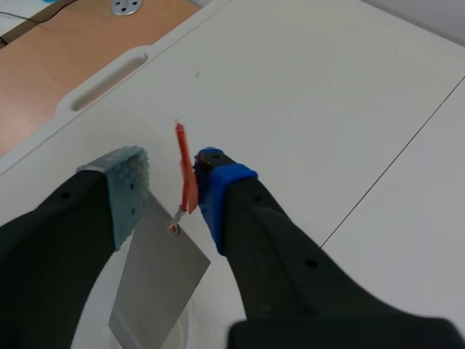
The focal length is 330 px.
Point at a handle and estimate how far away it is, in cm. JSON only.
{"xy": [124, 66], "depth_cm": 38.7}
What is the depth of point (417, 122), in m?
0.308
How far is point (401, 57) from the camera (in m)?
0.345
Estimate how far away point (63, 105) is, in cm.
36.0
